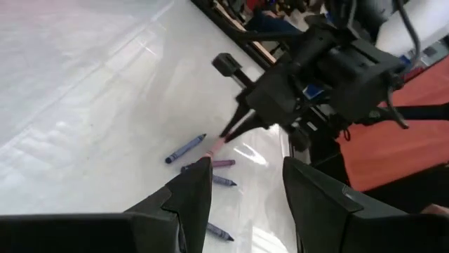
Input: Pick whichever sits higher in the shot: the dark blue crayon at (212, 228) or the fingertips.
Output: In the shot, the fingertips appear higher than the dark blue crayon at (212, 228).
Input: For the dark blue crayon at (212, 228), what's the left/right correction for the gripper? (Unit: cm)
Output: The horizontal offset in the image from the tool tip to the dark blue crayon at (212, 228) is 2.8 cm to the left.
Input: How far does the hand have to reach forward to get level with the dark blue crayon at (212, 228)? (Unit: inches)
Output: In the gripper's forward direction, the gap from the tips to the dark blue crayon at (212, 228) measures 5.2 in.
